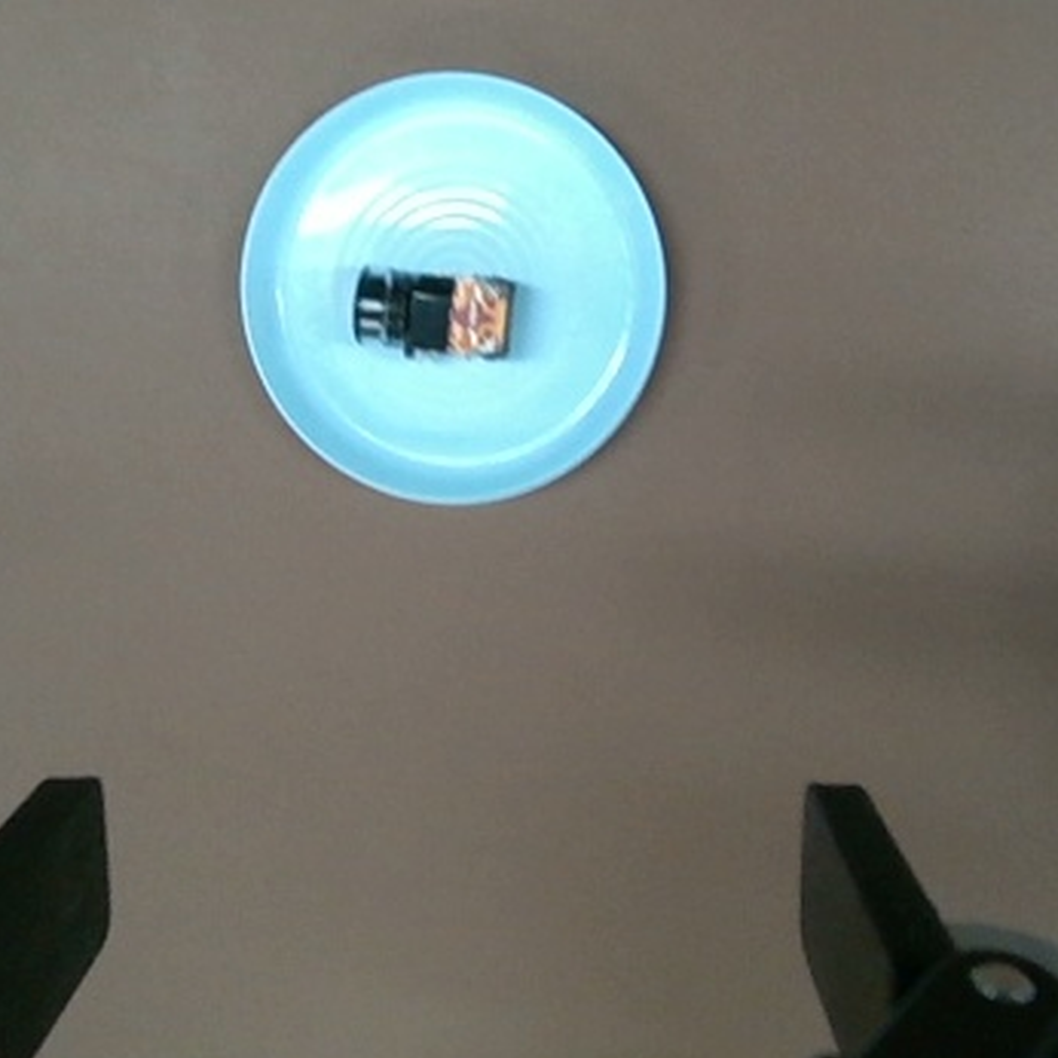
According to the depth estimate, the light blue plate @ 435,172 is 52.0 cm from the camera.
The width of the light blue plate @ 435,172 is 18.5 cm.
